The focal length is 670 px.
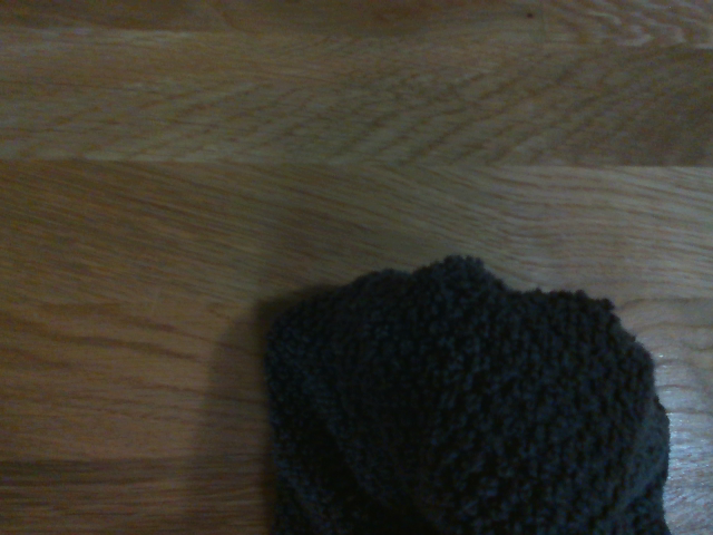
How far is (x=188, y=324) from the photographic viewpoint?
215 millimetres

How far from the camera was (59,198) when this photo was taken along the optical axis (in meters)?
0.219

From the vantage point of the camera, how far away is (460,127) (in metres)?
0.237

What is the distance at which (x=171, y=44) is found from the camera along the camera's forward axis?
23.3 centimetres

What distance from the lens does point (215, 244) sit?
8.71 inches

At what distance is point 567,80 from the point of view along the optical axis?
0.245 metres

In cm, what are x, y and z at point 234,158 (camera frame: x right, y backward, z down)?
(-4.1, -22.7, -3.4)

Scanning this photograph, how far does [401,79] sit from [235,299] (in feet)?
0.316

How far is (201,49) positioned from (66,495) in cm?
14.9

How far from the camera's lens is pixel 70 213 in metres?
0.219

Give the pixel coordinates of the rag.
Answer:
(467, 414)

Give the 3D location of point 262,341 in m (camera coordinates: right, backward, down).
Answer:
(-0.031, -0.216, 0.026)

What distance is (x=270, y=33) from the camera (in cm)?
23.7

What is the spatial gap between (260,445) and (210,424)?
0.055 feet
